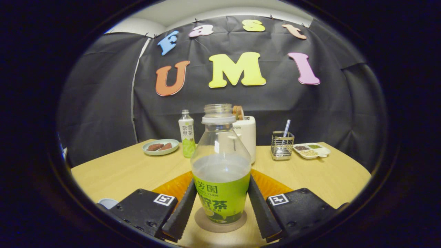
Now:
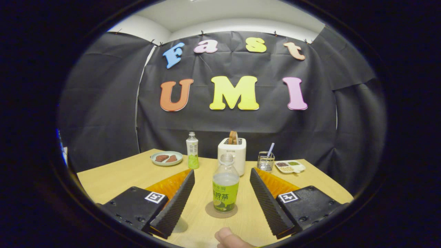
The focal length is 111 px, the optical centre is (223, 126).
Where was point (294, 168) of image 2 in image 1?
[318, 152]
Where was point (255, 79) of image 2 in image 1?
[257, 54]
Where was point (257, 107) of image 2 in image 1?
[263, 82]
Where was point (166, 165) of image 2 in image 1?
[159, 154]
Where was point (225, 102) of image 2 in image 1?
[226, 79]
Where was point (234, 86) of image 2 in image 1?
[235, 62]
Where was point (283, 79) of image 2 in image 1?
[288, 54]
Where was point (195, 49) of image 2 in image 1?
[189, 34]
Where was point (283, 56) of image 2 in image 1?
[283, 35]
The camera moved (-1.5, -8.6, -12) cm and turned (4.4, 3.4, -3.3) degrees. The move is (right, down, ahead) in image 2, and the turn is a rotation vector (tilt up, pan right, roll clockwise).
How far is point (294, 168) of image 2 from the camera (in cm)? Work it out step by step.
Match in image 1: (318, 152)
Lens distortion: too large to triangulate
Depth by eye ≈ 45.0 cm
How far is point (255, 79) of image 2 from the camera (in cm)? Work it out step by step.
Match in image 1: (257, 54)
Lens distortion: too large to triangulate
Depth by eye ≈ 71.9 cm
